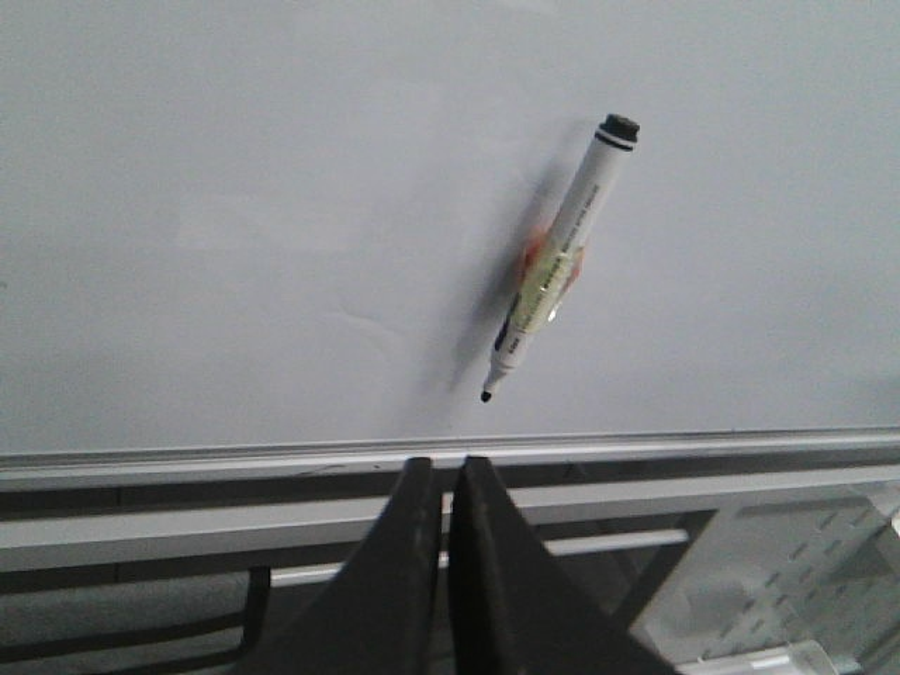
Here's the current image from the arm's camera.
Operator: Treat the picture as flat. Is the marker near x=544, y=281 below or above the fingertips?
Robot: Above
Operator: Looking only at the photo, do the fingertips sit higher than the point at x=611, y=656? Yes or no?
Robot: Yes
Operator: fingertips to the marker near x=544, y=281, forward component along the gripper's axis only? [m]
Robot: 0.161 m
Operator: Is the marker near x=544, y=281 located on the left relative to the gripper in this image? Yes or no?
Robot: No
